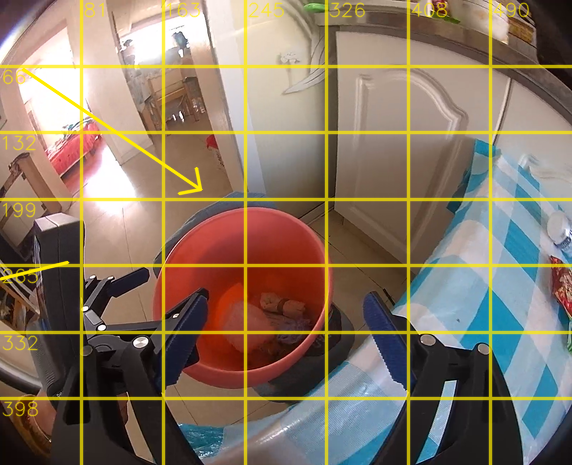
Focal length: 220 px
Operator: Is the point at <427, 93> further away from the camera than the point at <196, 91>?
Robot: No
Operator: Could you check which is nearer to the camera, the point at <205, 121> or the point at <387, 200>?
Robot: point at <387, 200>
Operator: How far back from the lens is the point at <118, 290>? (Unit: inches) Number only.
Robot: 6.6
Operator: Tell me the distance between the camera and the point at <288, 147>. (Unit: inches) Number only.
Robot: 24.8
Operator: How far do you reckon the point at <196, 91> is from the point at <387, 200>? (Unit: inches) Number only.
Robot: 96.2
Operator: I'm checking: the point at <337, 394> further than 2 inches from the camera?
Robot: Yes
